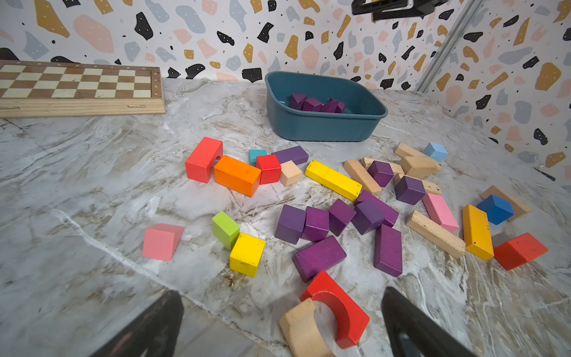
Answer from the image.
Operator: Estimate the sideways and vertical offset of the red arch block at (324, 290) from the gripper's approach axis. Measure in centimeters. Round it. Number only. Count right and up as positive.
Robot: (4, -8)
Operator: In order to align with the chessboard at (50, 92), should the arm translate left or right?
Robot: left
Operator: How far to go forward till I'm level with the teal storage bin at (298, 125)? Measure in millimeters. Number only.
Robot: 304
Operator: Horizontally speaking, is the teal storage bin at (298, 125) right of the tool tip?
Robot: Yes.
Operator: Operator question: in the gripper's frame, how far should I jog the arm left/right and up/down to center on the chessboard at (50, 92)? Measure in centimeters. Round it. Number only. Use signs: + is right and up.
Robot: (-34, 7)
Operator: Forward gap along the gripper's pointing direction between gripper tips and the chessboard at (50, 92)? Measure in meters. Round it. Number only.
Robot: 0.25
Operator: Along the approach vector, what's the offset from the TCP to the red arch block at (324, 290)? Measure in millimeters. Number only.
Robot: 64
